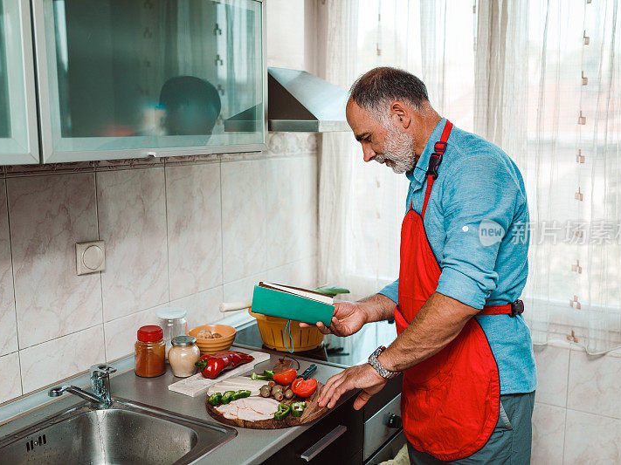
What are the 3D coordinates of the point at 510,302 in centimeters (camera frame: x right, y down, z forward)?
(49, 17, 153)

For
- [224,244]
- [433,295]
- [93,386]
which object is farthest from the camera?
[224,244]

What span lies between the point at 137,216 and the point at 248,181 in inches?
22.4

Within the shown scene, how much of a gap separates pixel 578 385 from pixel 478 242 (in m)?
1.38

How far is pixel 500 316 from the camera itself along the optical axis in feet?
4.97

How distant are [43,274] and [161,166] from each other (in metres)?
0.52

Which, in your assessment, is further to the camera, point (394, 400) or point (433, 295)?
point (394, 400)

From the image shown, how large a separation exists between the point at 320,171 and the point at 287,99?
801mm

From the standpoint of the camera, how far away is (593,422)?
2398mm

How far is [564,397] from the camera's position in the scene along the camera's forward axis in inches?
95.8

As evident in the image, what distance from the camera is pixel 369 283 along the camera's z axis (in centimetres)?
271

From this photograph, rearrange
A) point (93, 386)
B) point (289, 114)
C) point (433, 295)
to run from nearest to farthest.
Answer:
point (433, 295) < point (93, 386) < point (289, 114)

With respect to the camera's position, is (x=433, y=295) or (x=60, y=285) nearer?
(x=433, y=295)

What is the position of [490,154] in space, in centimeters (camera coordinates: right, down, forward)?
(42, -18, 143)

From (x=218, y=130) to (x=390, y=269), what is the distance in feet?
4.01

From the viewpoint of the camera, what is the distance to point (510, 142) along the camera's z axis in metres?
2.30

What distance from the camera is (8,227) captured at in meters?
1.56

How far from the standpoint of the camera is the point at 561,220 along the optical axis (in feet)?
7.46

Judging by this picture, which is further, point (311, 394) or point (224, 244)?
point (224, 244)

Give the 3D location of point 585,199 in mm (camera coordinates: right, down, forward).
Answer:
(991, -120, 2222)

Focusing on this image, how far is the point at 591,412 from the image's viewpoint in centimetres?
239

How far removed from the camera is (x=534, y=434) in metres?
2.52

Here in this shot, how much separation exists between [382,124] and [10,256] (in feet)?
3.21
